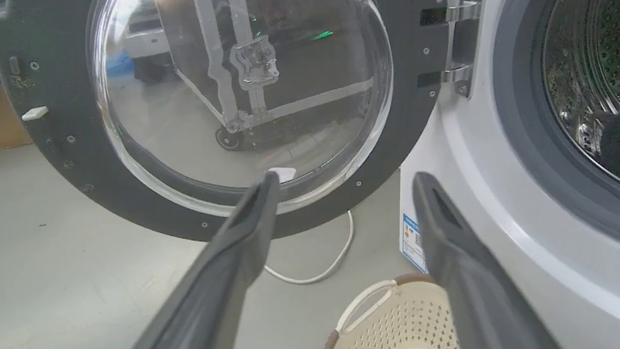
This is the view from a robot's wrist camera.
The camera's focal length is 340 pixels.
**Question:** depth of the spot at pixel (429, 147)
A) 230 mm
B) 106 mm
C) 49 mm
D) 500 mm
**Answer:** D) 500 mm

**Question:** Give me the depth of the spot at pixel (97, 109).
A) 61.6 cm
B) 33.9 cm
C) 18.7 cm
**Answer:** B) 33.9 cm

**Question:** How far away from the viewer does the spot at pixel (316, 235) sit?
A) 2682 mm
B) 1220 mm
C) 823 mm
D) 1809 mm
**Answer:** C) 823 mm

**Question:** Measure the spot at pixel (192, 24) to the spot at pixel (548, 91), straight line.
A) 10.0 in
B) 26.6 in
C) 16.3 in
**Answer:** C) 16.3 in

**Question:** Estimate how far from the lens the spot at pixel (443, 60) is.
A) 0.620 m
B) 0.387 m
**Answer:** B) 0.387 m

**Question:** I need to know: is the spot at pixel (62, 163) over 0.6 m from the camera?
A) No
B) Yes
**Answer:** A) No

